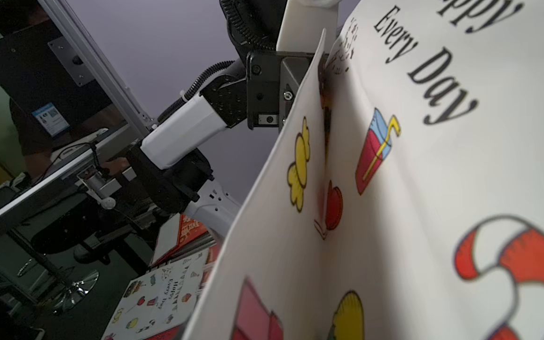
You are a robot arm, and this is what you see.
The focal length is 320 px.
Pixel x=8, y=296 vs pixel x=216, y=227: is the first one nearer the camera?

no

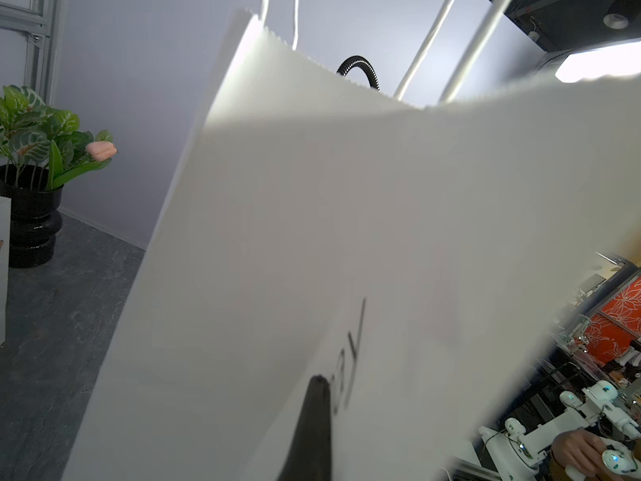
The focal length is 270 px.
Pixel x=13, y=250 vs pixel x=168, y=75: is the first one nearer the camera?

yes

